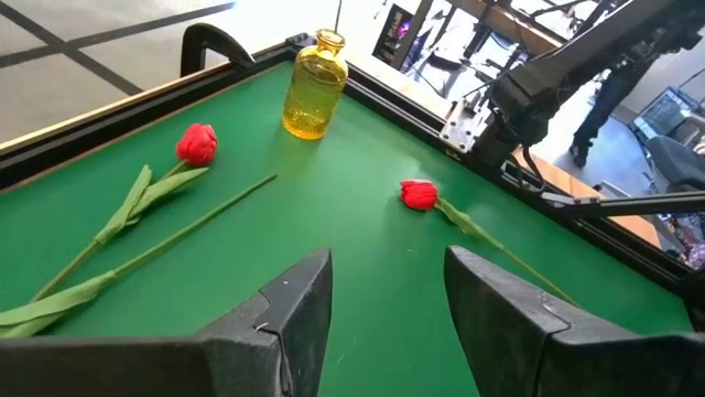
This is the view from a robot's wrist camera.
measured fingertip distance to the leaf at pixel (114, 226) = 10.6in.
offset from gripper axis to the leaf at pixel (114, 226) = 8.1in left and 2.4in down.
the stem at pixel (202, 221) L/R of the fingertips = Left.
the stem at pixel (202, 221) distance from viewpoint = 12.8in.
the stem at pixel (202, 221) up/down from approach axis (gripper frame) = 2.8in down.
